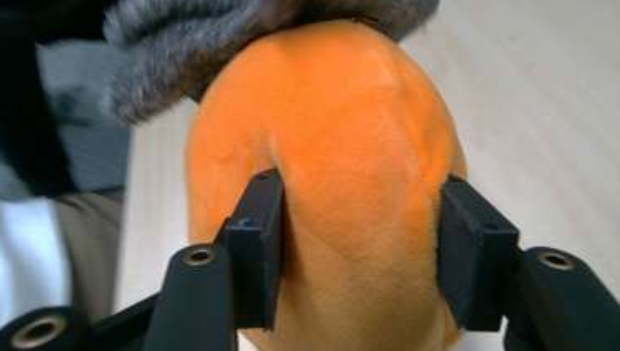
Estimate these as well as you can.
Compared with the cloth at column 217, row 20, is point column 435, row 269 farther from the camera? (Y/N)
N
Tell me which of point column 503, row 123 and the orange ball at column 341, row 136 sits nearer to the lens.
The orange ball at column 341, row 136
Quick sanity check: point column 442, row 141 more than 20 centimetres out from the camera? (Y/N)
N
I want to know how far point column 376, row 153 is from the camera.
8.6 centimetres
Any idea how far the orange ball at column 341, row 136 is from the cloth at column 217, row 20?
7.5 centimetres
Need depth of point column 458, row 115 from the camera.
26.8 centimetres
